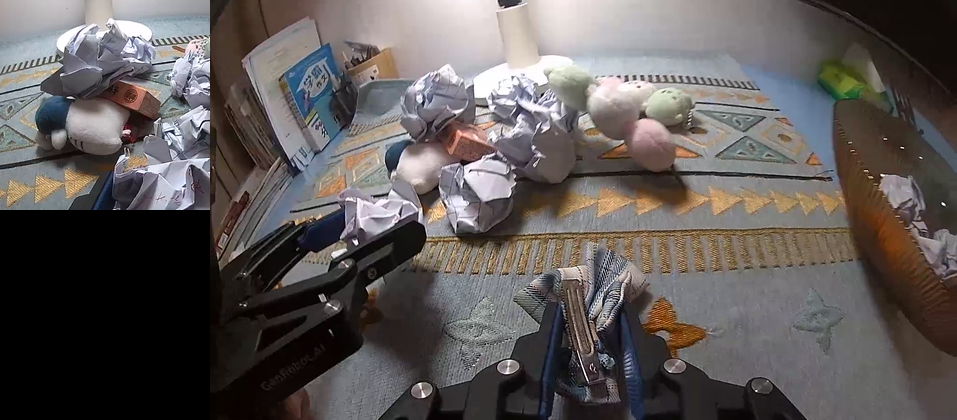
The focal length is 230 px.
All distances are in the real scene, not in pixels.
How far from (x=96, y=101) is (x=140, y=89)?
0.038 metres

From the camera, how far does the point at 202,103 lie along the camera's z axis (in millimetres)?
173

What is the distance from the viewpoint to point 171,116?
0.222 m

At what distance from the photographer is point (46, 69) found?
33.5cm

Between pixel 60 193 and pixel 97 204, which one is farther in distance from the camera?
pixel 60 193

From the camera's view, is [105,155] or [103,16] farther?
[103,16]

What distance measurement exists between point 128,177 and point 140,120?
12.5 centimetres

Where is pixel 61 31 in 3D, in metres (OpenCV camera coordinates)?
(-0.093, -0.145, 0.450)

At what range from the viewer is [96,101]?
7.57 inches

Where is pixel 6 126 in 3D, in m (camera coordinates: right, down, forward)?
(-0.112, 0.022, 0.243)

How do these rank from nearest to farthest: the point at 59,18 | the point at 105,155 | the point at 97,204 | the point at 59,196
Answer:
the point at 97,204
the point at 59,196
the point at 105,155
the point at 59,18

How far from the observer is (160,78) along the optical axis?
0.280 metres

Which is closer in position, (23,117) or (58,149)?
(58,149)

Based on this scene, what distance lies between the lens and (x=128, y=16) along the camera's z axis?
1.483 feet

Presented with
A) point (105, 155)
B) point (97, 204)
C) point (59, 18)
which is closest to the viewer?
point (97, 204)

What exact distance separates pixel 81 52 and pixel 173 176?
0.386ft

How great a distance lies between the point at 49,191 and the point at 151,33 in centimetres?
28.8

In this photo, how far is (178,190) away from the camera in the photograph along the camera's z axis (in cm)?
9.0

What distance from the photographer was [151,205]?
0.298ft

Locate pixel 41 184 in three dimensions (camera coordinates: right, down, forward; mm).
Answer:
(-55, 63, 178)

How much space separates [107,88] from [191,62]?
99mm

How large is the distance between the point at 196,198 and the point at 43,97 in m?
0.225

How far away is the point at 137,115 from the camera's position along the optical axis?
218 millimetres
